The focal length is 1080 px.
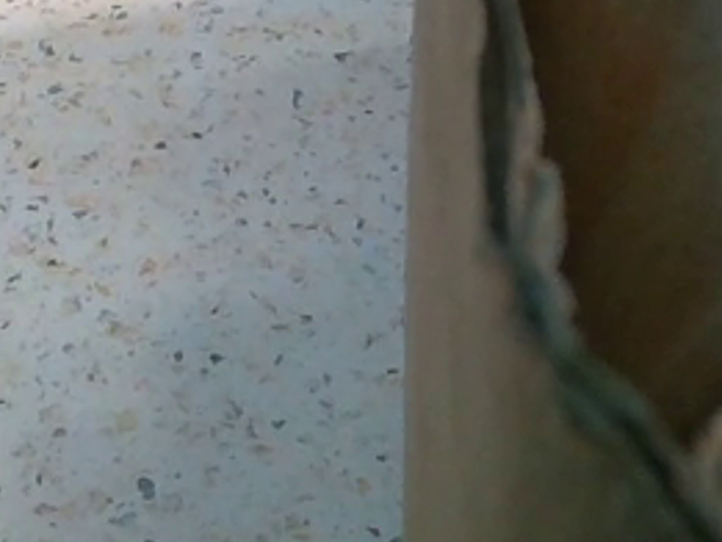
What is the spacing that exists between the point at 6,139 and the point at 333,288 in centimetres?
8.5

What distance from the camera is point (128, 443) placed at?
0.211 meters

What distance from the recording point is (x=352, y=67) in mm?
269

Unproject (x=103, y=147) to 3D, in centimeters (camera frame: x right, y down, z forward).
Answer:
(-5.9, -2.9, 25.1)

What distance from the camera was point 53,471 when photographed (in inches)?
8.17

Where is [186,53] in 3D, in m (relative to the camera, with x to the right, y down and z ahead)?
(-0.043, -0.055, 0.270)

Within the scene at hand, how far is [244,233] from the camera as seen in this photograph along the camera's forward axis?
24.0cm

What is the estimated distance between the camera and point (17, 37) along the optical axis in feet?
0.886

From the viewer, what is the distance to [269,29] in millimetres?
276

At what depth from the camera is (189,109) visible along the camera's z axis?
0.850ft

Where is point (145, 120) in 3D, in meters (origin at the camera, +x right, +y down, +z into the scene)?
(-0.051, -0.036, 0.257)

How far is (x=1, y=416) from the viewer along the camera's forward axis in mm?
213

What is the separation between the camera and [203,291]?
0.231 metres
